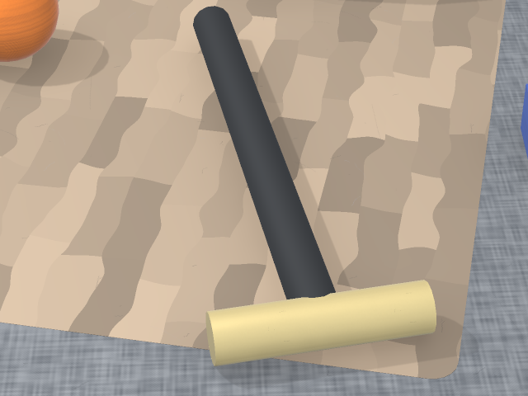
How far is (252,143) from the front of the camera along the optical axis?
80.4 cm

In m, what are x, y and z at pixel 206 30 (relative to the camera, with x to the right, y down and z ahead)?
(-0.037, -0.107, 0.909)

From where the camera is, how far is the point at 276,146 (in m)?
0.807

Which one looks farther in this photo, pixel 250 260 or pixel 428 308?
pixel 250 260

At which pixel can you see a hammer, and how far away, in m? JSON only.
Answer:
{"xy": [290, 239], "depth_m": 0.733}

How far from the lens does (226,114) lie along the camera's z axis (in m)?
0.843

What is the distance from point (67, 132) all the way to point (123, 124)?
3.4 centimetres

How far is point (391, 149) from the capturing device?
0.841 metres

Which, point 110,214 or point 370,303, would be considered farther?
point 110,214

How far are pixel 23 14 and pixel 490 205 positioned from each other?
1.028ft

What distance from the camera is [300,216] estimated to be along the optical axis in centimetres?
75.2

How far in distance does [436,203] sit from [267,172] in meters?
0.098

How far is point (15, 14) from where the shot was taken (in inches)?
34.78

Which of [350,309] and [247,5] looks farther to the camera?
[247,5]

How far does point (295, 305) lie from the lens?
2.266 ft

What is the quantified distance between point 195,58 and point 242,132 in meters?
0.127

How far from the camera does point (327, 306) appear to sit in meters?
0.690

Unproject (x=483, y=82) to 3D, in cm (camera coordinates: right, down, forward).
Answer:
(13.8, -7.3, 89.9)
